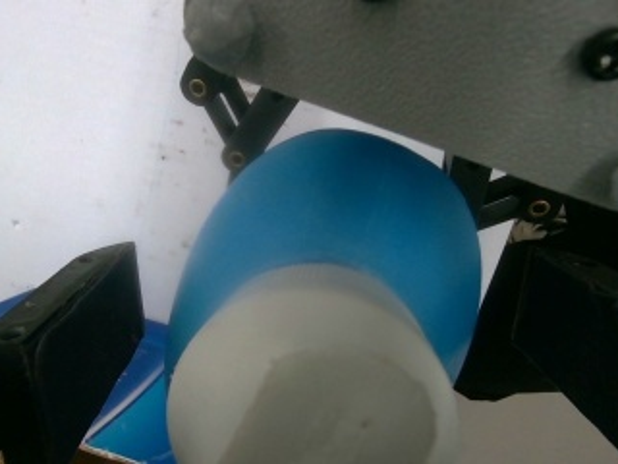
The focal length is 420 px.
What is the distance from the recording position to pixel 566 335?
0.089 m

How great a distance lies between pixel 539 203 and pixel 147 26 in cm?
33.5

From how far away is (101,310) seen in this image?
0.091 metres

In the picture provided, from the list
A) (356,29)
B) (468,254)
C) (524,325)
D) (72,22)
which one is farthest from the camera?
(72,22)

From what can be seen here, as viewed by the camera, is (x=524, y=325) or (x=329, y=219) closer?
(x=329, y=219)

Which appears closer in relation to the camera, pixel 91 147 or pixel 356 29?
pixel 356 29

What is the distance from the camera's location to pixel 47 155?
1.141ft

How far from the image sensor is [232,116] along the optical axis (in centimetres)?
10.9

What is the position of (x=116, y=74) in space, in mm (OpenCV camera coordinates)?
(-159, -130, 336)

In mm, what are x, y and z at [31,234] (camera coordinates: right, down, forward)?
(-249, 3, 360)

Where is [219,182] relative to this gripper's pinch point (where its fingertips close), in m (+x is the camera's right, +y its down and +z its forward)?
(-0.079, -0.049, 0.237)

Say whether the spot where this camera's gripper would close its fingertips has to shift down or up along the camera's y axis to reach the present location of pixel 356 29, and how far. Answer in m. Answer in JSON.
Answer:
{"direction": "up", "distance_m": 0.025}

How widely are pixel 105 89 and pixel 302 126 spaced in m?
0.167

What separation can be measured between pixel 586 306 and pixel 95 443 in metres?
0.233

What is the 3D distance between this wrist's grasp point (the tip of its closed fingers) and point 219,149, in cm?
25.6

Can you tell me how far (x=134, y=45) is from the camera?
1.089 feet

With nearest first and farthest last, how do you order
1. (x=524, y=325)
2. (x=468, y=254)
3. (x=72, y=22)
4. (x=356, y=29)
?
1. (x=356, y=29)
2. (x=468, y=254)
3. (x=524, y=325)
4. (x=72, y=22)

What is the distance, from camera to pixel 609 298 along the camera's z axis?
0.256ft

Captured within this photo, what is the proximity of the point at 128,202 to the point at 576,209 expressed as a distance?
0.376 m

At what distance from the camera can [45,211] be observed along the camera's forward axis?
0.356 meters

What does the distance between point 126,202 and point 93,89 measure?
0.096 m

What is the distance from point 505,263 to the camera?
0.365 m

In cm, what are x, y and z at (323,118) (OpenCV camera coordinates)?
(1.1, -9.1, 34.1)

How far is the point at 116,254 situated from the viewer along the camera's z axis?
10.2cm

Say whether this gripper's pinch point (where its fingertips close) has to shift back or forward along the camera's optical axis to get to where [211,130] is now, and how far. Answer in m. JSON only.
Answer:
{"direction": "forward", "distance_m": 0.229}

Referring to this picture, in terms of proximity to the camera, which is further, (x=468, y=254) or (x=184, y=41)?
(x=184, y=41)
